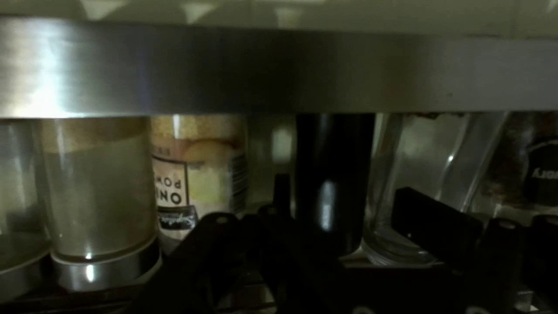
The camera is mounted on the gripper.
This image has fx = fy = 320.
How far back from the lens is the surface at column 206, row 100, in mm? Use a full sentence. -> The surface at column 206, row 100 has a depth from the camera of 92 mm.
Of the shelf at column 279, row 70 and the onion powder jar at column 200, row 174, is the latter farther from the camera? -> yep
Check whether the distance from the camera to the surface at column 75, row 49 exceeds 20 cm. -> nope
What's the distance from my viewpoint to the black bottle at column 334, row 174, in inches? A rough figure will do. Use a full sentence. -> The black bottle at column 334, row 174 lies at roughly 6 in from the camera.
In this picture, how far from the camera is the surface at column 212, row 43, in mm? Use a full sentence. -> The depth of the surface at column 212, row 43 is 89 mm.
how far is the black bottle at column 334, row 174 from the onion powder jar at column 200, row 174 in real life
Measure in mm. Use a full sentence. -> Measured point to point, the onion powder jar at column 200, row 174 and the black bottle at column 334, row 174 are 60 mm apart.
